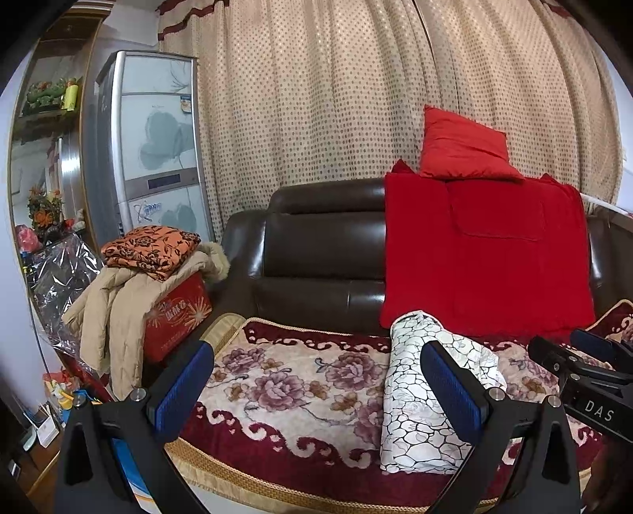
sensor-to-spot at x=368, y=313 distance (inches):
28.9
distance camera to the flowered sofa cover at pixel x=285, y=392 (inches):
20.7
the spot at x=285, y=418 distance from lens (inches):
17.8
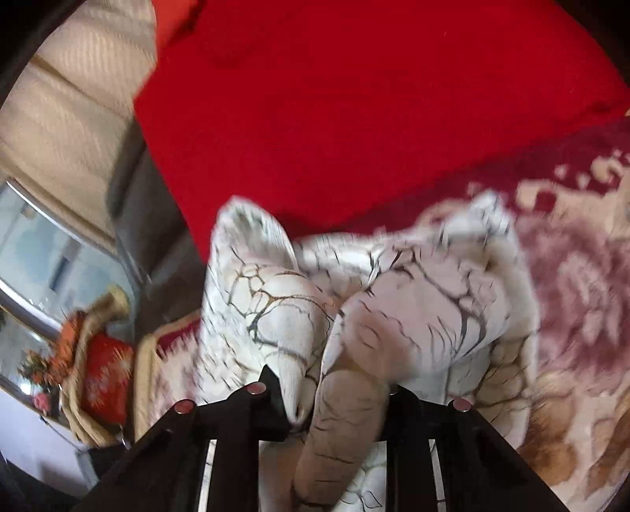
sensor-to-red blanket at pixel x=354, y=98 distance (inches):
8.7
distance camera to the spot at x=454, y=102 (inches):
7.4
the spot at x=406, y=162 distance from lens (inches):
9.5
